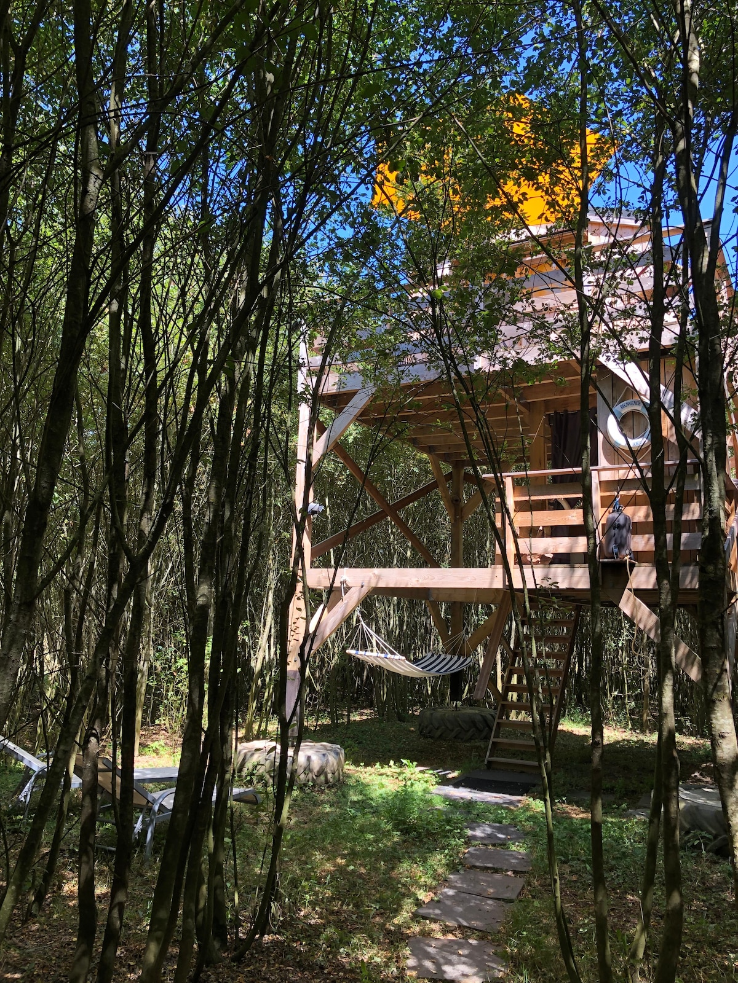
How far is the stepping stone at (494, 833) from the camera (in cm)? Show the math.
Opposite edges: (467, 834), (524, 835)
Actual size ≈ 32.9 cm
Apparent size = √((524 - 467)² + (835 - 834)²) = 57 px
Focal length ≈ 730 px
Depth = focal length · actual size / apparent size = 730 · 32.9 / 57 = 421.4 cm
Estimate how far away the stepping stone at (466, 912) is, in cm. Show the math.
Opposite edges: (419, 907), (500, 927)
Actual size ≈ 34.4 cm
Apparent size = √((500 - 419)² + (927 - 907)²) = 83 px
Depth = focal length · actual size / apparent size = 730 · 34.4 / 83 = 302.6 cm
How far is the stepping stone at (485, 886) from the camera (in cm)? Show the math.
Opposite edges: (448, 877), (521, 889)
Actual size ≈ 34.1 cm
Apparent size = √((521 - 448)² + (889 - 877)²) = 74 px
Depth = focal length · actual size / apparent size = 730 · 34.1 / 74 = 336.4 cm
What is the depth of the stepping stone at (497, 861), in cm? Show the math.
Opposite edges: (464, 856), (531, 862)
Actual size ≈ 34.4 cm
Apparent size = √((531 - 464)² + (862 - 856)²) = 67 px
Depth = focal length · actual size / apparent size = 730 · 34.4 / 67 = 374.8 cm
